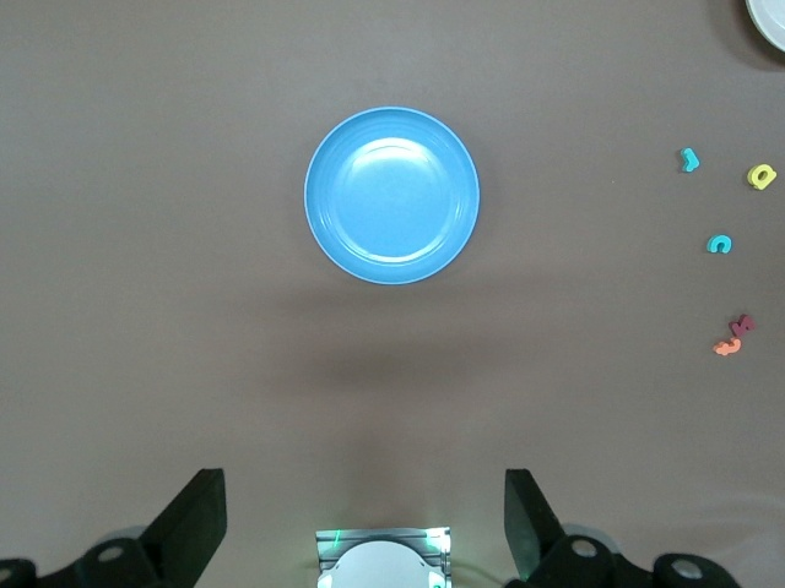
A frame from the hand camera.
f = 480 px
tool tip to the blue plate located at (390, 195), in tool frame
Answer in cm. Round it.

That's 0cm to the right, 15cm up and 40cm forward.

